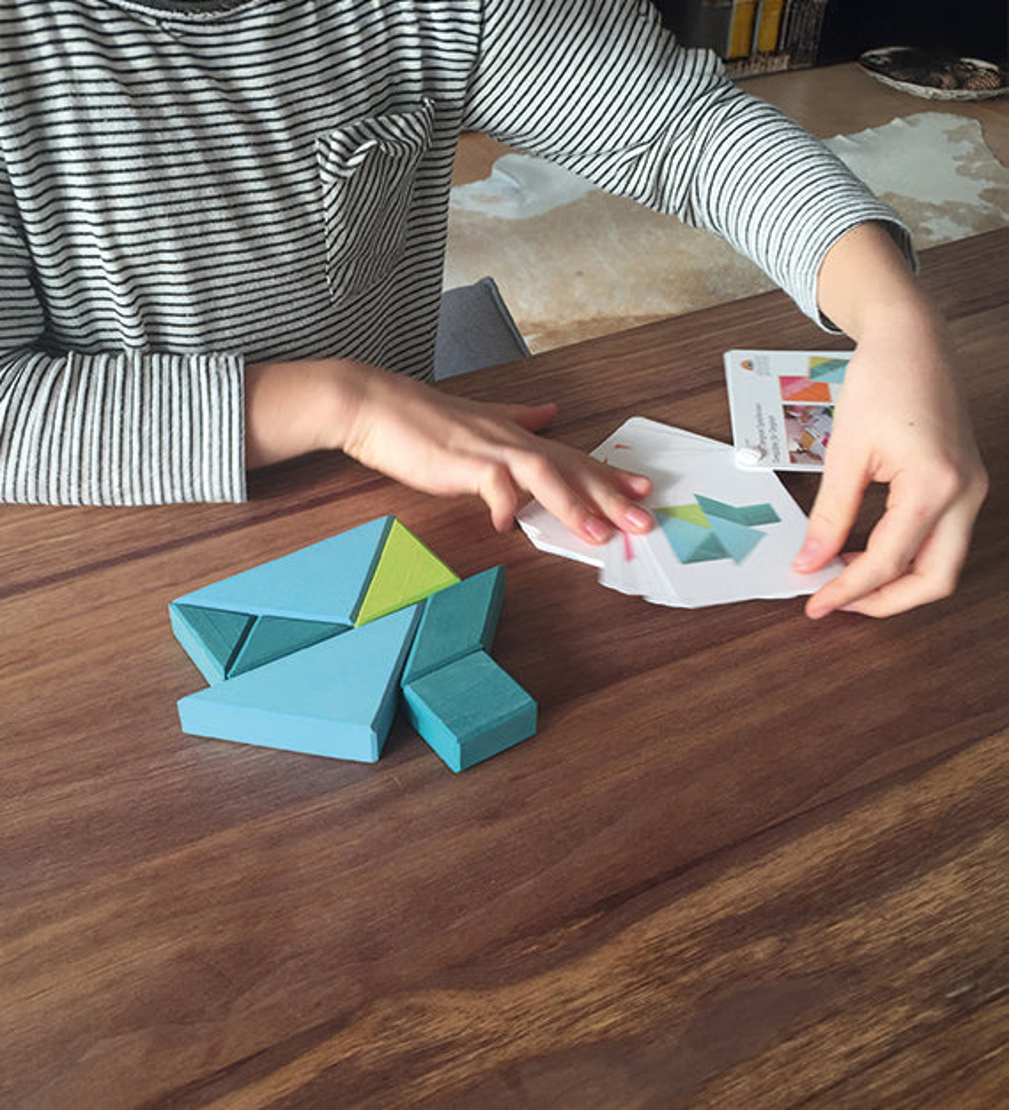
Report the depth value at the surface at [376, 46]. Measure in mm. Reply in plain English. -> Looks like 869 millimeters.
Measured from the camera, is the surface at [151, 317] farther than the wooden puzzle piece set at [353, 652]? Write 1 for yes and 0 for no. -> 1
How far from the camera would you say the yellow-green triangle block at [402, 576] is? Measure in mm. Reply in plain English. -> That's 705 millimeters.
